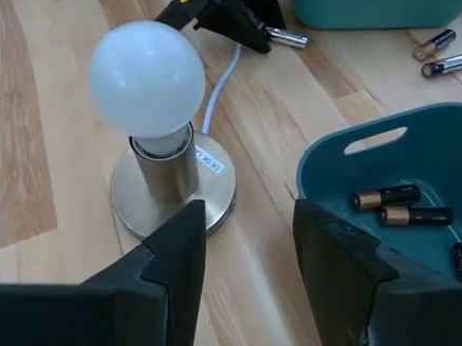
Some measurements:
If the gripper and the copper-topped battery @ (x=403, y=195) were listed in the camera's left-to-right order, would the copper-topped battery @ (x=403, y=195) come last? yes
If you stood in front of the camera, facing it, which way, right or left, would you turn your head to look straight at the copper-topped battery @ (x=403, y=195)? left
If this photo were mirrored left to right, would the teal bin @ (x=430, y=1) end up on the left half? yes
Where, left or right, would the black-and-silver battery @ (x=438, y=68) be in a top-bottom flipped copy of the picture? right
To push the black-and-silver battery @ (x=438, y=68) off the nearer of the photo's left and right edges, which side of it do I poke, right or left? left
